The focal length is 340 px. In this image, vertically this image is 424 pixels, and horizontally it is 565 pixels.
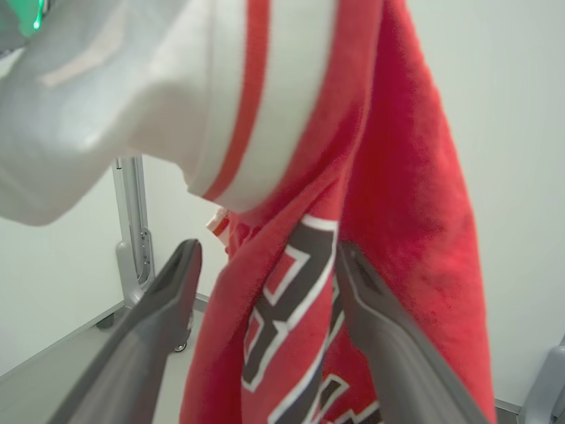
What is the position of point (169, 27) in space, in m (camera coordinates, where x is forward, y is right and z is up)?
(0.067, -0.023, 0.038)

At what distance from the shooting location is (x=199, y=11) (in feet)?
0.22

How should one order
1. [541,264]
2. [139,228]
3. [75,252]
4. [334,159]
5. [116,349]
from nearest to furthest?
[116,349]
[334,159]
[541,264]
[75,252]
[139,228]

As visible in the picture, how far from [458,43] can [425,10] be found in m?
0.07

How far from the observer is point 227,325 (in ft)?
0.34

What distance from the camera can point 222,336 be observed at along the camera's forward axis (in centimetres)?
10.5

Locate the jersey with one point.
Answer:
[397,183]

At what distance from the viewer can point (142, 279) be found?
949mm

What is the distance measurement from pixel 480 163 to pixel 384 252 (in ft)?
1.79

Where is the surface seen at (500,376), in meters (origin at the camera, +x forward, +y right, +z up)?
(0.649, 0.418, -0.315)

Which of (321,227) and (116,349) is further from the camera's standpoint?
(321,227)

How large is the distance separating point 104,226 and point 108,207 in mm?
44

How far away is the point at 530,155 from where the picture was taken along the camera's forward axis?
1.781 feet

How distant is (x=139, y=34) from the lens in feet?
0.21

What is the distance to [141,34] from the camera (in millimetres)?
66

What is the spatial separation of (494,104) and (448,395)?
1.971 feet

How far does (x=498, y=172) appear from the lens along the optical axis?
56.5 centimetres

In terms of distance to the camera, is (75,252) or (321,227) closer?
(321,227)
